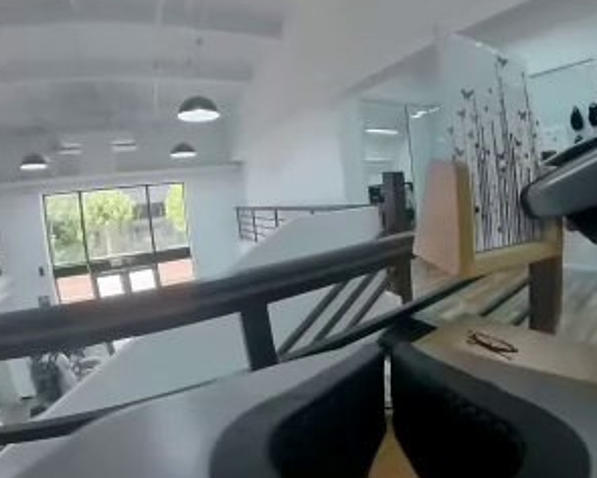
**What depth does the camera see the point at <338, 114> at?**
Roughly 11.4 feet from the viewpoint.

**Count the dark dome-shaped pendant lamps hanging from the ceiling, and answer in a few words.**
Three pendant lamps.

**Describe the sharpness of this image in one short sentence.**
The image is rather soft and slightly blurry, with little fine detail.

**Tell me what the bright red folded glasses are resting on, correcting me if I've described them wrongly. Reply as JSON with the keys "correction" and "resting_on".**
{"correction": "The glasses are dark, not bright red.", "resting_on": "a light brown wooden surface"}

